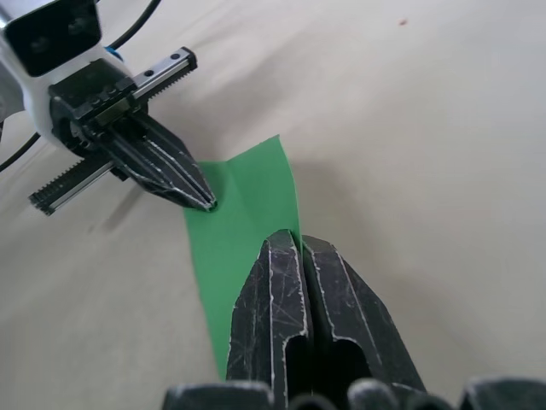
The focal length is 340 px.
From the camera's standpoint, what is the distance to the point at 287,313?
62 mm

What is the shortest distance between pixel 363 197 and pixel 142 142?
116mm

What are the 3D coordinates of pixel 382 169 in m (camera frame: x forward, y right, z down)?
(0.145, 0.047, -0.014)

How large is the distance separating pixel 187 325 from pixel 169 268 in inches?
1.30

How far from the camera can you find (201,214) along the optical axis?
0.559ft

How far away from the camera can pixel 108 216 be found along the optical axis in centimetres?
21.5

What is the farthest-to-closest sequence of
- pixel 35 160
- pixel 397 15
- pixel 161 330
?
pixel 35 160 > pixel 397 15 > pixel 161 330

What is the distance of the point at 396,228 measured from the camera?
127 millimetres

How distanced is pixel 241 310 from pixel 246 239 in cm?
7.0

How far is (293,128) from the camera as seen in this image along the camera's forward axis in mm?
183

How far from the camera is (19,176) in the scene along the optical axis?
30.5 centimetres

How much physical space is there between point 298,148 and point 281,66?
8.2cm

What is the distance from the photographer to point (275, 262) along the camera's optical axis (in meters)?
0.074

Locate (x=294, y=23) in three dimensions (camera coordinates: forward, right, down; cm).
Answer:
(24.9, 1.6, -13.4)

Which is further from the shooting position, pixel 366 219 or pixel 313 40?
pixel 313 40

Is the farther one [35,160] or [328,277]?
[35,160]

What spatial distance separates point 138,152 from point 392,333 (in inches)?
5.99

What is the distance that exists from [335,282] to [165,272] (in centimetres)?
11.7

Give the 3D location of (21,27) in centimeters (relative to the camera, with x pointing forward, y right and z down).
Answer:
(14.1, -10.7, -7.4)

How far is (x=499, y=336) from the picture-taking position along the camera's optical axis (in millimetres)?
96

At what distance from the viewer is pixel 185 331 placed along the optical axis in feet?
0.466

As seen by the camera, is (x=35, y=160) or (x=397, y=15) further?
(x=35, y=160)

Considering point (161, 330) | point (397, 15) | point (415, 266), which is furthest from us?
point (397, 15)
